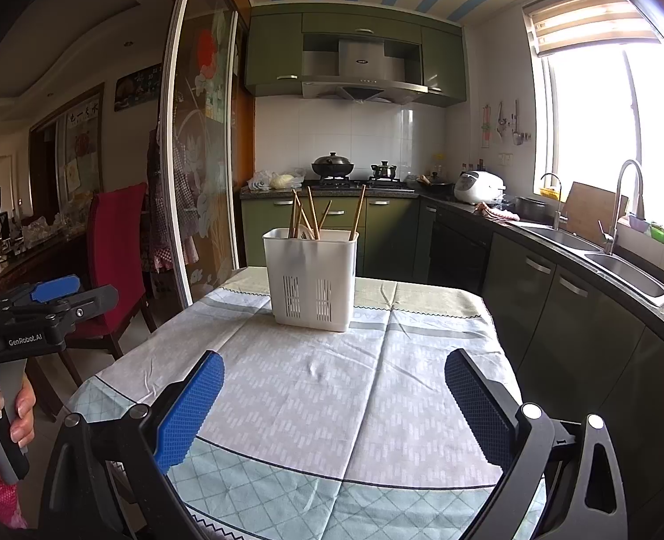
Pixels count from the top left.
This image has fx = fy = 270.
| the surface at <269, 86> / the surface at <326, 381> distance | 209 cm. |
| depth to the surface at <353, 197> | 181 cm. |
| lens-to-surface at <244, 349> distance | 39 cm. |
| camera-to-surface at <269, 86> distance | 169 cm. |
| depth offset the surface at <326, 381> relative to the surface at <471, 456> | 12 cm. |
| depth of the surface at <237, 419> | 27 cm. |
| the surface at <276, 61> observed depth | 153 cm. |
